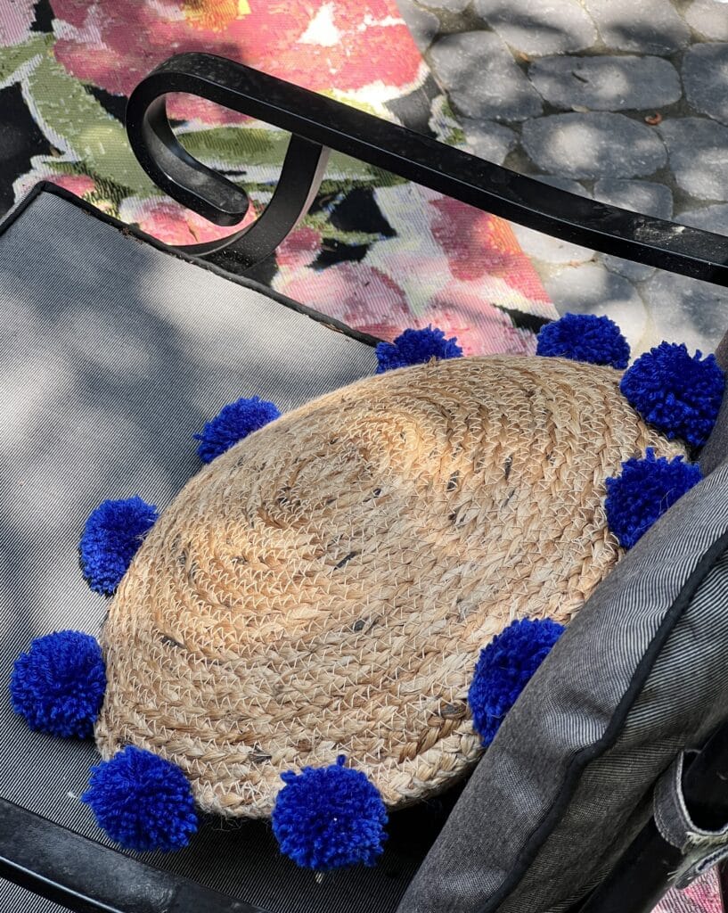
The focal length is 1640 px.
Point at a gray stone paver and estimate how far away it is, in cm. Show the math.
Location: (607, 82)
Opposite edges: (530, 78), (680, 84)
Apparent size = sqrt((680 - 530)**2 + (84 - 78)**2) = 150 px
True size ~ 16.4 cm
Distance from the camera = focal length * true size / apparent size = 1640 * 16.4 / 150 = 179.3 cm
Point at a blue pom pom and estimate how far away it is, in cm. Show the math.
Location: (508, 671)
Opposite edges: (473, 727), (540, 619)
Apparent size = sqrt((540 - 473)**2 + (727 - 619)**2) = 127 px
True size ~ 6.7 cm
Distance from the camera = focal length * true size / apparent size = 1640 * 6.7 / 127 = 86.5 cm
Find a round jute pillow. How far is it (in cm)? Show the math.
Location: (365, 575)
Opposite edges: (105, 753), (620, 374)
Apparent size = sqrt((620 - 105)**2 + (753 - 374)**2) = 639 px
True size ~ 36.6 cm
Distance from the camera = focal length * true size / apparent size = 1640 * 36.6 / 639 = 93.9 cm
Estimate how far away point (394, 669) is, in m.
0.899
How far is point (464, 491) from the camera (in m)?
0.933
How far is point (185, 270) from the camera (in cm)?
121.5
